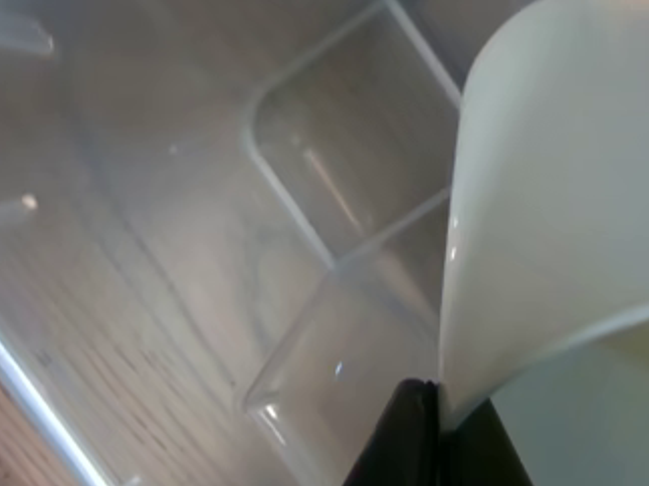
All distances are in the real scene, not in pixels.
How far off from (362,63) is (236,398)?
0.14m

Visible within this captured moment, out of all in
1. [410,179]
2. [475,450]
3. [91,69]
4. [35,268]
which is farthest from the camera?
[35,268]

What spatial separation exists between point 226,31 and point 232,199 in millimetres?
61

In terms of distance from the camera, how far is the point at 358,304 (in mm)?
249

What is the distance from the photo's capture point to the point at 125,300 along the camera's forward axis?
0.27 metres

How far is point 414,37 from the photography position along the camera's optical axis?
223mm

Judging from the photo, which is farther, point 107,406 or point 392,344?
point 107,406

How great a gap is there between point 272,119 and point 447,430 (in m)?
0.18

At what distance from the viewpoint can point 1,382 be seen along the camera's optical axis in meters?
0.29

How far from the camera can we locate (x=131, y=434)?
28.2cm

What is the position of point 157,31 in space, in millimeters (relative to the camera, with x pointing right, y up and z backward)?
(-60, 78, -245)

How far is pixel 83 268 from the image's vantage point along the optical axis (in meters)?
0.27

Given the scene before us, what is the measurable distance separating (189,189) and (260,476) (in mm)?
117

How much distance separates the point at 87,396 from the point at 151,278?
2.26 inches

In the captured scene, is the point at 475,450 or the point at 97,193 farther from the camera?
the point at 97,193

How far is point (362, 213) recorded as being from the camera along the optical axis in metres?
0.24

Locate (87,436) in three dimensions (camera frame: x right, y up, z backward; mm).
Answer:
(-93, -77, -287)

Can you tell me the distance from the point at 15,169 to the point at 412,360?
6.64 inches

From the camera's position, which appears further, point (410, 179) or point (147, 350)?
point (147, 350)

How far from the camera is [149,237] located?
26.3 cm

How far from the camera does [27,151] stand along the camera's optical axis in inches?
10.51

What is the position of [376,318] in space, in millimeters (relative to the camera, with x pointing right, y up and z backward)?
(20, -28, -248)

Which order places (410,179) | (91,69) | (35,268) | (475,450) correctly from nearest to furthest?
(475,450) → (410,179) → (91,69) → (35,268)
